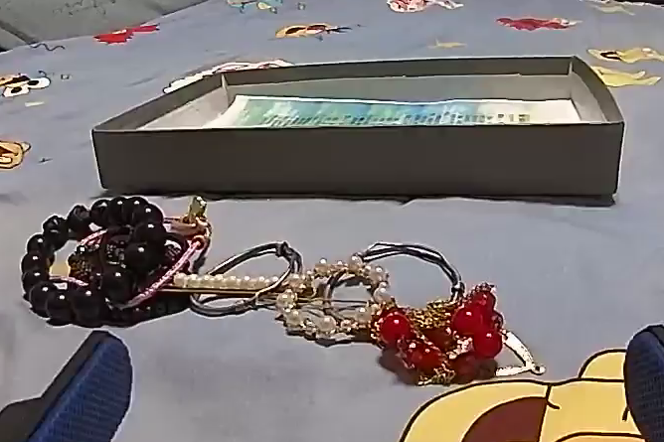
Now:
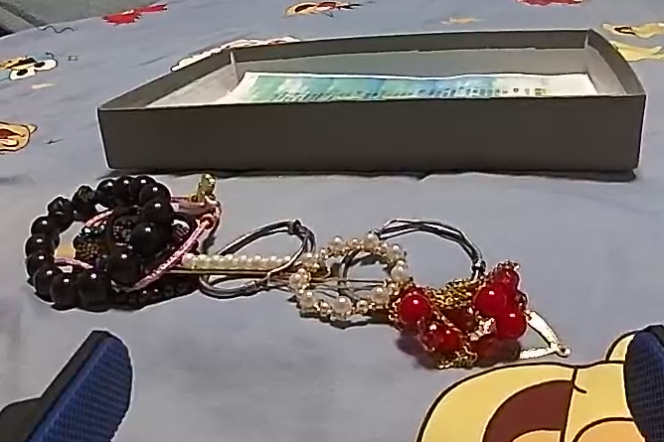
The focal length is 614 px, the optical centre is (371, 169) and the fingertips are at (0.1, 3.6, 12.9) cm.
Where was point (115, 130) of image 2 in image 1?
[109, 152]
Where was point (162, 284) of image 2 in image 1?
[154, 302]
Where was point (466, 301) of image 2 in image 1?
[445, 321]
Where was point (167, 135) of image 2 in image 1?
[159, 157]
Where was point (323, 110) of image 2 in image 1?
[311, 135]
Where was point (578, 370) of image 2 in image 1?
[551, 388]
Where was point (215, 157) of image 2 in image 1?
[205, 179]
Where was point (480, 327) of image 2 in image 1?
[457, 346]
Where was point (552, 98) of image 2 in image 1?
[535, 125]
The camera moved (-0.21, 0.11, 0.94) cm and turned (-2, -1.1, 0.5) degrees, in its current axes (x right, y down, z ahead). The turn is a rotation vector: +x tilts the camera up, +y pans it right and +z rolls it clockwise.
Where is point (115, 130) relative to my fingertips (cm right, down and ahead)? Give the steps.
Match in image 1: (109, 152)
Lens distortion: too large to triangulate
Depth ≈ 32.0 cm
Right of the camera ≈ -14.2 cm
Down from the camera ≈ -2.2 cm
From the fingertips = (right, down, depth) - fingertips = (-14.2, -2.2, 32.0) - (0.1, 3.6, 12.9) = (-14.3, -5.8, 19.1) cm
Between the fingers? no
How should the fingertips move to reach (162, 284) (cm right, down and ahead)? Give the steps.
Match in image 1: (154, 302)
Lens distortion: too large to triangulate
Depth ≈ 22.5 cm
Right of the camera ≈ -8.1 cm
Down from the camera ≈ 4.5 cm
From the fingertips = (right, down, depth) - fingertips = (-8.1, 4.5, 22.5) - (0.1, 3.6, 12.9) = (-8.2, 0.9, 9.6) cm
Between the fingers? no
